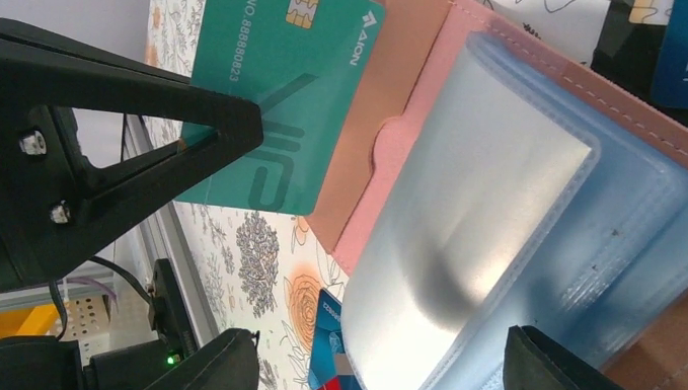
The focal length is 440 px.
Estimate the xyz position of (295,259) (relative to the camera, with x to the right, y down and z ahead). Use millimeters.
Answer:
(-23, 31, 213)

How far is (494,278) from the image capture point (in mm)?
89

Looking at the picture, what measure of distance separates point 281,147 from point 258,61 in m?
0.03

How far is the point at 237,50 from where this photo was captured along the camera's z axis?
0.14 m

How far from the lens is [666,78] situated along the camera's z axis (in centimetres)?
7.9

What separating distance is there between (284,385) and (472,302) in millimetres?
170

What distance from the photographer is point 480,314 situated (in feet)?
0.30

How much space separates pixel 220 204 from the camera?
16.4cm

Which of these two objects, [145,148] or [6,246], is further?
[145,148]

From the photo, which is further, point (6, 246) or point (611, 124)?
point (6, 246)

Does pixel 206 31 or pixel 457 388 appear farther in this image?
pixel 206 31

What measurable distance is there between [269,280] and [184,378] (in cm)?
16.9

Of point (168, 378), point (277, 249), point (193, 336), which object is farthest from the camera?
point (193, 336)

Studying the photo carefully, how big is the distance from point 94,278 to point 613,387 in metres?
0.73

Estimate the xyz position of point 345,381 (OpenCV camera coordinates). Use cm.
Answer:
(0.1, 7.8, 18.1)

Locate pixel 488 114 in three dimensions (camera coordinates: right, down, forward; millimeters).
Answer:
(32, -17, 93)

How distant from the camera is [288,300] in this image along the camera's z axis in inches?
8.75

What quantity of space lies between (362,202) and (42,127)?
0.10 metres

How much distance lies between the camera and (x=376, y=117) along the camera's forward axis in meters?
0.15

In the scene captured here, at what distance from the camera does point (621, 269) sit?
7.8 centimetres

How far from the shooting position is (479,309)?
9.2cm

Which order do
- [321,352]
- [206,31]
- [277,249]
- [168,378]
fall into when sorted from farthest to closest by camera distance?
[277,249], [321,352], [206,31], [168,378]
